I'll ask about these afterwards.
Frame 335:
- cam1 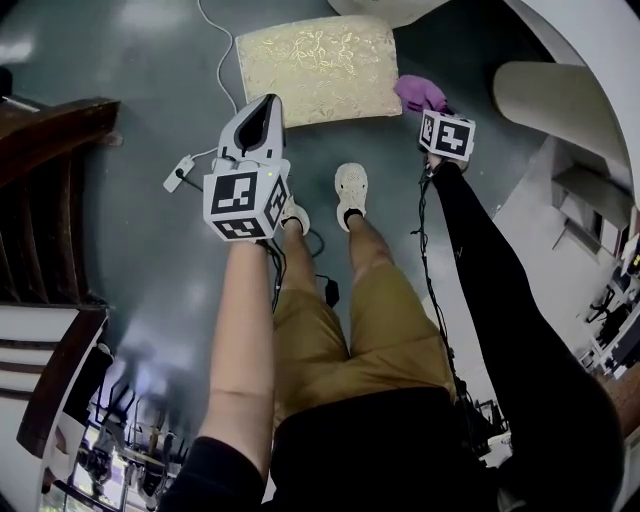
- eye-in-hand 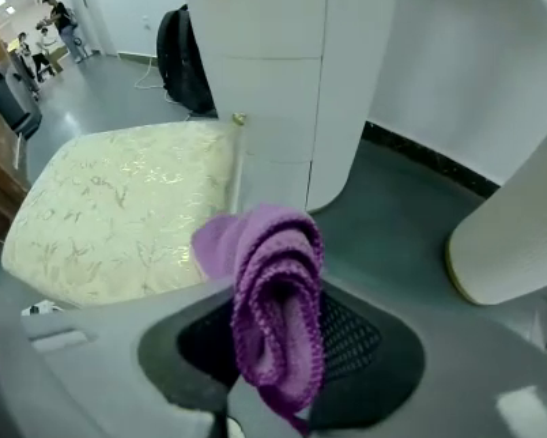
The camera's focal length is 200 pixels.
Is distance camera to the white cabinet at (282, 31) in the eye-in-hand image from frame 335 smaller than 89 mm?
No

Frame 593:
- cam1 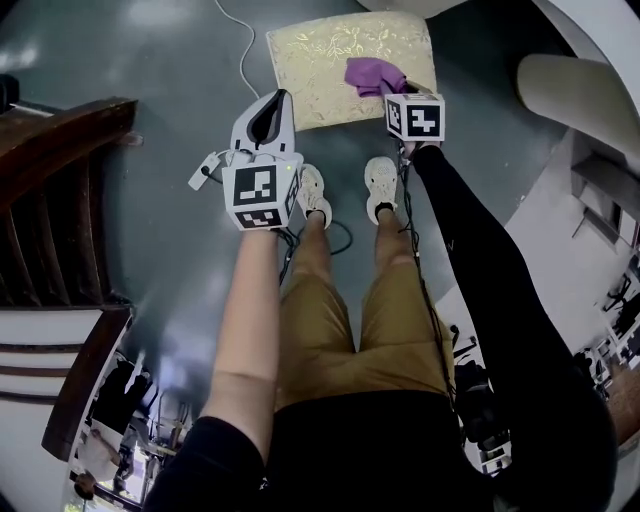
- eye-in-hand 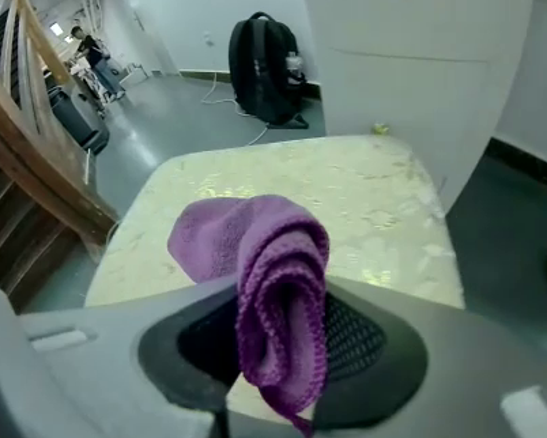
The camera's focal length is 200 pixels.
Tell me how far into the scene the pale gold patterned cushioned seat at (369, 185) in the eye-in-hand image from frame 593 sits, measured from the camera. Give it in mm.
157

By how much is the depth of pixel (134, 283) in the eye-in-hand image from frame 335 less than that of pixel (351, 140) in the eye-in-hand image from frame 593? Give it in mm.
41

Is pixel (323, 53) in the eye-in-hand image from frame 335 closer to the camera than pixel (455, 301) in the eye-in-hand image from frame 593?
No

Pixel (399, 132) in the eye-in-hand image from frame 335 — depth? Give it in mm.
665

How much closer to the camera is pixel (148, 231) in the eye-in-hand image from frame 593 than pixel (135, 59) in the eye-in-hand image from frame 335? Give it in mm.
1288

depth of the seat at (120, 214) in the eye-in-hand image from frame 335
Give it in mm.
180

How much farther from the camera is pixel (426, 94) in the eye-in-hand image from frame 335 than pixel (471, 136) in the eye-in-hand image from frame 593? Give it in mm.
265

